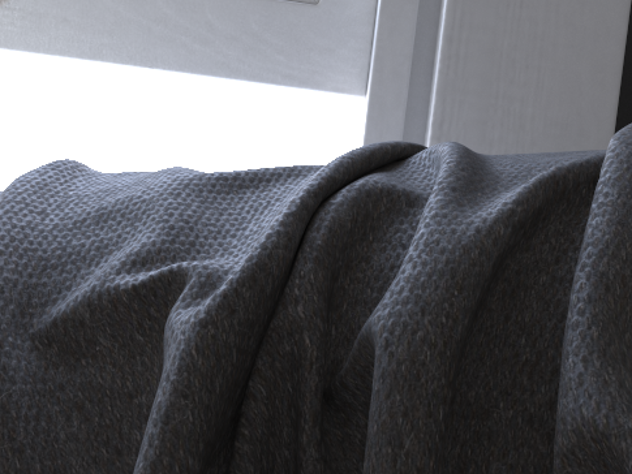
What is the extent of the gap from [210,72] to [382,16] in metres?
0.19

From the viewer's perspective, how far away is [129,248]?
1.95 ft

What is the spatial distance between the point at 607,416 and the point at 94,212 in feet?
1.09

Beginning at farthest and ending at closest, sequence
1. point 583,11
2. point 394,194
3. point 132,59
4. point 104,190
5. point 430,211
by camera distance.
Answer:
point 132,59 > point 583,11 > point 104,190 > point 394,194 > point 430,211

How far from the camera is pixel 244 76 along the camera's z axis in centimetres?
118

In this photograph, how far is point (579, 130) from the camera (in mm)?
1103

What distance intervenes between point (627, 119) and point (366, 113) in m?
0.31

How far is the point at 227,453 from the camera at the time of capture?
1.67 feet

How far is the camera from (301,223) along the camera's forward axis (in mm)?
551

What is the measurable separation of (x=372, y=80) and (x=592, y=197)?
598 mm

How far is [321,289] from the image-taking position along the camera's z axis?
53 centimetres

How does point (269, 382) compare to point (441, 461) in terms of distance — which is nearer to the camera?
point (441, 461)

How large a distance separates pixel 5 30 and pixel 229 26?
0.22 m

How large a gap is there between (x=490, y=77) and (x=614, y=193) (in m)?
0.60

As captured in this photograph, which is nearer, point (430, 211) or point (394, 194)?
point (430, 211)

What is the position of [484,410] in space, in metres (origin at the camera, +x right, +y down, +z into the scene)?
(0.07, 0.07, 0.48)

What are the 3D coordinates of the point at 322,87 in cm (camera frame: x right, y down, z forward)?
(1, -15, 118)

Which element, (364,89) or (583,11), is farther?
(364,89)

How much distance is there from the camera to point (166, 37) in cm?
118

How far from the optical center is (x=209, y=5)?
1.18 m

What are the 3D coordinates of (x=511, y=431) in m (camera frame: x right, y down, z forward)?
(0.08, 0.08, 0.47)

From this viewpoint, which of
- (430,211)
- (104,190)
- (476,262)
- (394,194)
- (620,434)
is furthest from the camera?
(104,190)

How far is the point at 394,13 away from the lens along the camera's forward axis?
3.71 ft
